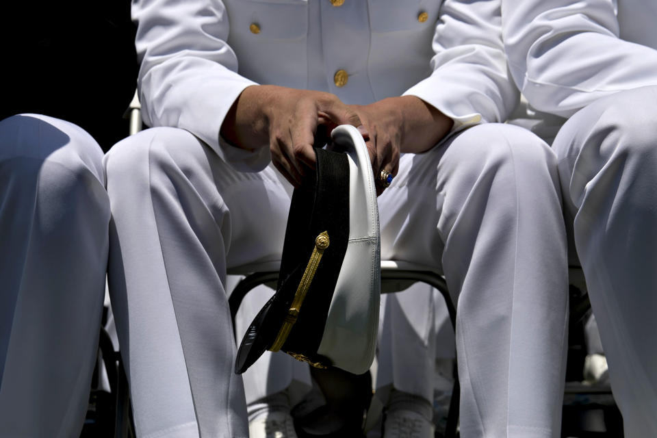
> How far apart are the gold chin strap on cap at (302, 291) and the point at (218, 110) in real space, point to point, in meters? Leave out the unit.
0.32
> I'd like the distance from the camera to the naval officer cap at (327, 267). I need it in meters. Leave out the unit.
1.25
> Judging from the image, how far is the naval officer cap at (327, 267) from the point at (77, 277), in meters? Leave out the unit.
0.28
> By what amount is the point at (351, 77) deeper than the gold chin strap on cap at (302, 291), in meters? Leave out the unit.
0.50
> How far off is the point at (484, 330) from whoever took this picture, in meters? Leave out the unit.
1.34
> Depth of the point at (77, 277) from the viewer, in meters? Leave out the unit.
1.31
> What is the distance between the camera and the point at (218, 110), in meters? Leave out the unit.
1.48
